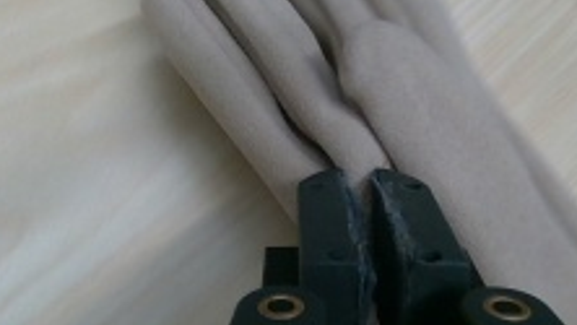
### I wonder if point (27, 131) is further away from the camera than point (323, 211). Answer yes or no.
yes

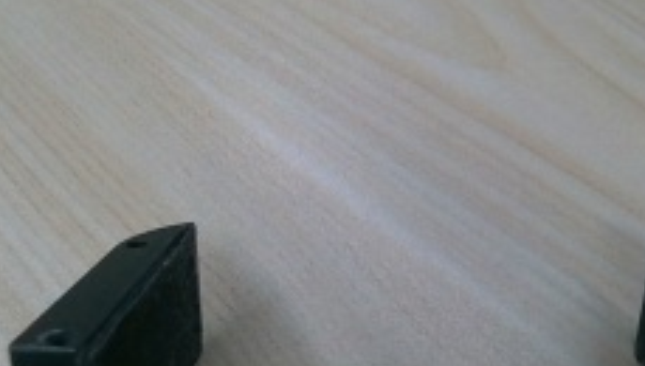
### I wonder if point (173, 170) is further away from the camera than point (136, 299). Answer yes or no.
yes

